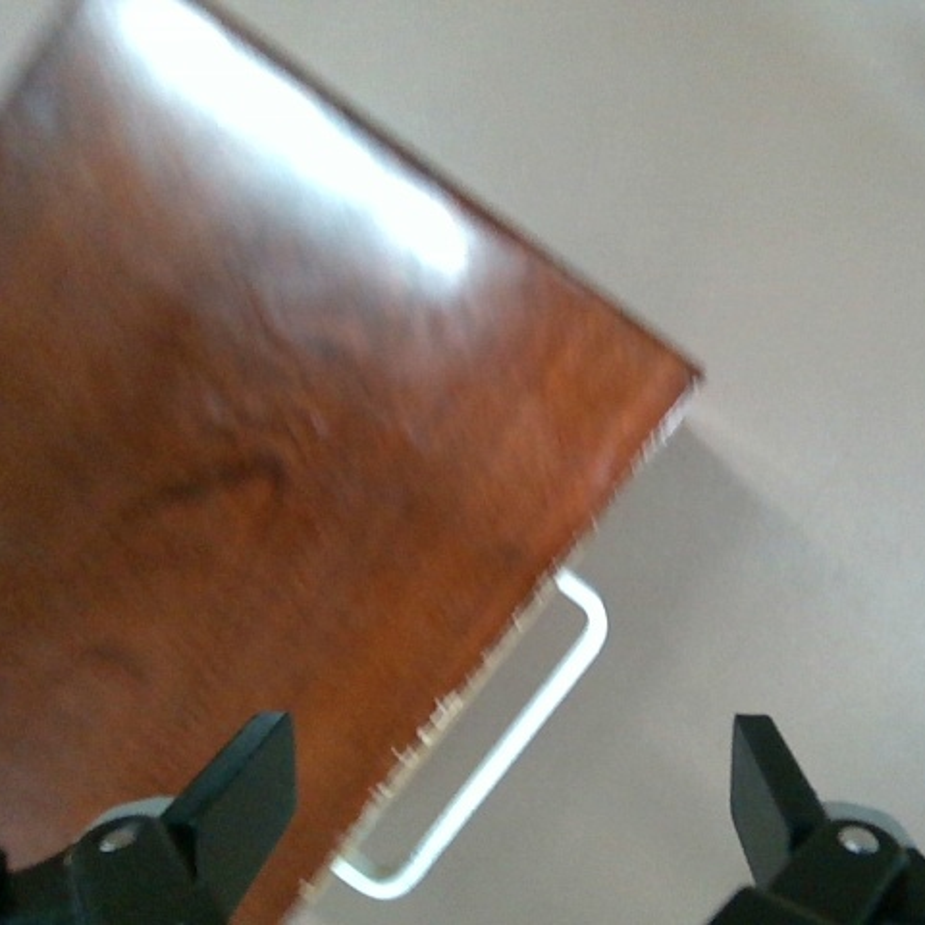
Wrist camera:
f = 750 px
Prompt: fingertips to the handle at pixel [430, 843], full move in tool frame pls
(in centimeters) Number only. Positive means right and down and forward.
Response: [-7.3, 20.5, 29.8]

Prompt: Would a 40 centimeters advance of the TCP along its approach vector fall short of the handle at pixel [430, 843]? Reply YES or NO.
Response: NO.

